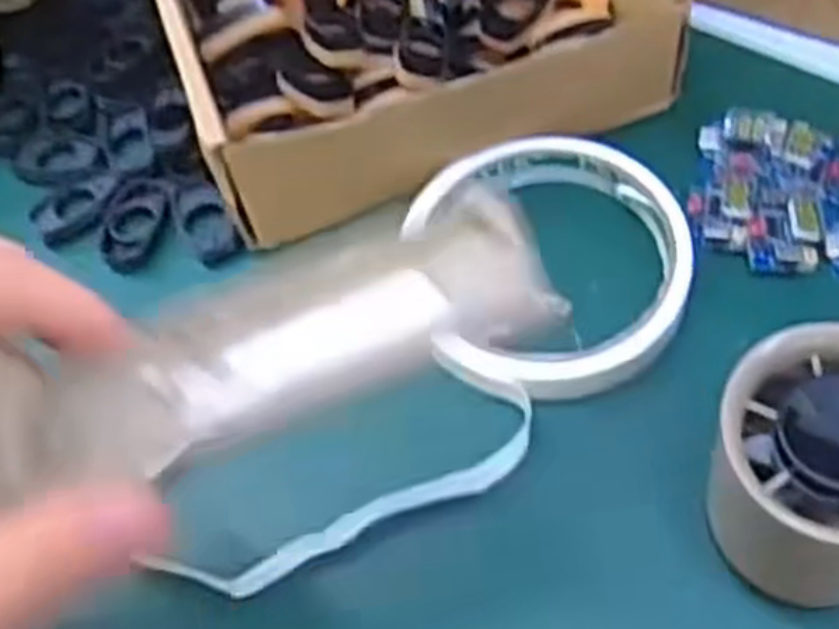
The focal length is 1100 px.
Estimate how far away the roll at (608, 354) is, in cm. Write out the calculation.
Endpoints: (402, 228), (691, 230)
Actual size ~ 9.3 cm
Size in the image = sqrt((691 - 402)**2 + (230 - 228)**2) = 289 px
Distance from the camera = focal length * actual size / size in the image = 1100 * 9.3 / 289 = 35.4 cm
